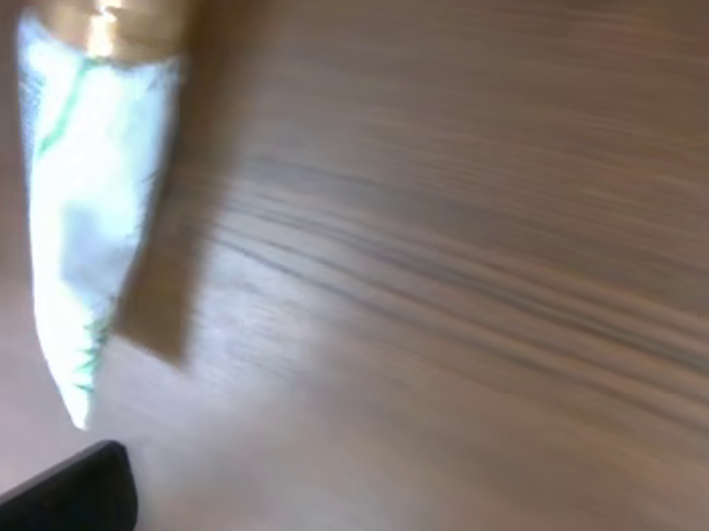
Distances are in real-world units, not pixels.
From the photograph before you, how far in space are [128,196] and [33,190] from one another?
3.3 cm

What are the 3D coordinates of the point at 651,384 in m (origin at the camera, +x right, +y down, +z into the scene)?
(0.092, 0.037, 0.195)

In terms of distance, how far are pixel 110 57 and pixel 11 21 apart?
0.428 ft

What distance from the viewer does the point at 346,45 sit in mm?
216

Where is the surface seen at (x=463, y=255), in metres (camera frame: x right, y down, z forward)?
(0.037, -0.003, 0.218)

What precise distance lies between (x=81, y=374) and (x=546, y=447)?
0.688 feet

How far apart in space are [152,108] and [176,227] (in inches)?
2.75

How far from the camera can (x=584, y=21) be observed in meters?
0.170

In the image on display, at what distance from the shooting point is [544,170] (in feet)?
0.628

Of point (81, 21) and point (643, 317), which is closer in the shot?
point (643, 317)

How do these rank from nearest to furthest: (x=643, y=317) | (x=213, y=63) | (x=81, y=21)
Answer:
1. (x=643, y=317)
2. (x=81, y=21)
3. (x=213, y=63)

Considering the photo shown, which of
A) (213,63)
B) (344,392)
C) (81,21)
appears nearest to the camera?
(81,21)

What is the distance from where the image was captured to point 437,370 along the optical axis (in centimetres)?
24.1

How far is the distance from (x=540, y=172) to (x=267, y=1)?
113 mm

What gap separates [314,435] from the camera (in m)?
0.294

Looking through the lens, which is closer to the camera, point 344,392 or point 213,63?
point 213,63

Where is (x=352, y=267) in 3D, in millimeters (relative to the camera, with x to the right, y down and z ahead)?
(0, 1, 248)

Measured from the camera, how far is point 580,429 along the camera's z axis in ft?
0.704

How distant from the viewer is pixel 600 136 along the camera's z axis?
178 millimetres

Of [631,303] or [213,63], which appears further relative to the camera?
[213,63]

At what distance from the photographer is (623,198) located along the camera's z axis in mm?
180

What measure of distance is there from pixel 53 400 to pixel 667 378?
361 millimetres

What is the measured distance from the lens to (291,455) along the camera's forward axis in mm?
309
